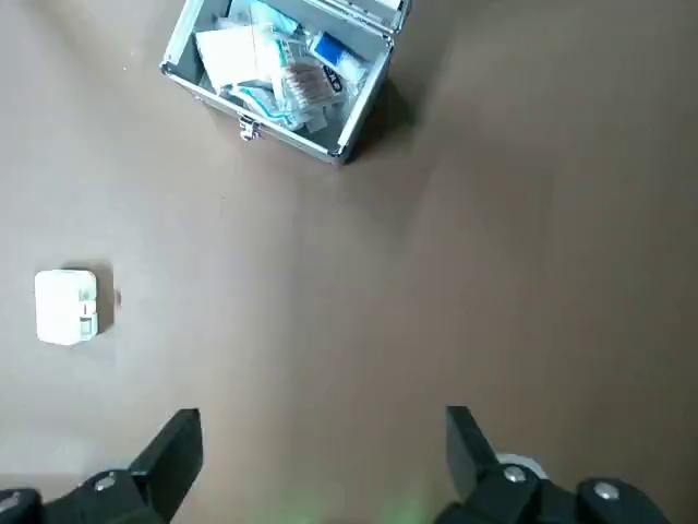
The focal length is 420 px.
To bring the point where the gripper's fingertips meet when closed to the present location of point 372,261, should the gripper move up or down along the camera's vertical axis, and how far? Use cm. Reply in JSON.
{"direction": "up", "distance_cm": 5.8}

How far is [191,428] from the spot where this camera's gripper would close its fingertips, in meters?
0.05

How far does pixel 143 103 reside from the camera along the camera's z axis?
637 millimetres

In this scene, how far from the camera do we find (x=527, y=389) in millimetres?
674

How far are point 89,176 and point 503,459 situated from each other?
798 millimetres

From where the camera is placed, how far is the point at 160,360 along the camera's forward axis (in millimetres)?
680

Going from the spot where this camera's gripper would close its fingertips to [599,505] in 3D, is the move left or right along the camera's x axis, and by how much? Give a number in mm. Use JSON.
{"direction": "right", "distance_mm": 59}

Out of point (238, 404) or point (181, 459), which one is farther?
point (238, 404)

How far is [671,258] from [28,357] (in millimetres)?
1034

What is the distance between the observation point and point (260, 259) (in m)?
0.66

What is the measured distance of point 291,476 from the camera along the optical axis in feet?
2.29

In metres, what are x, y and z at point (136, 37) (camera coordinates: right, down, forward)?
(-0.320, -0.339, 0.626)

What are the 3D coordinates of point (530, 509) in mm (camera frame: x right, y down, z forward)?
(37, 50, 86)

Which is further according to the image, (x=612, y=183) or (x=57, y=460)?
(x=57, y=460)

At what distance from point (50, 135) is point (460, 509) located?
0.78m

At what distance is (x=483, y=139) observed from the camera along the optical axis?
0.63m

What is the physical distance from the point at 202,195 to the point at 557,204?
54.6cm

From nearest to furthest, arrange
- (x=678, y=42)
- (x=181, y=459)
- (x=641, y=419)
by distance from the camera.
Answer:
(x=181, y=459) → (x=678, y=42) → (x=641, y=419)

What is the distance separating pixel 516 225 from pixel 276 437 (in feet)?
1.68

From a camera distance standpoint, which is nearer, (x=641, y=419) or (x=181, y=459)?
(x=181, y=459)

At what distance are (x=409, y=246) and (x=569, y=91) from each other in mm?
330

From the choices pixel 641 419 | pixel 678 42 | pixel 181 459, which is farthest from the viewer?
pixel 641 419

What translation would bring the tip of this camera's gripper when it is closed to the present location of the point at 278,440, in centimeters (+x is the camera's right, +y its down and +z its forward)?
(-10.9, 23.6, 53.6)

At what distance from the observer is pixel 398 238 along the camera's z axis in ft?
2.14

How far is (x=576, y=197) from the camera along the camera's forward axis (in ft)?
2.10

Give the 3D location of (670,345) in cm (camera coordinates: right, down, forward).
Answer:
(50.6, 12.9, 66.2)

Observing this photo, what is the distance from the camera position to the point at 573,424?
26.74 inches
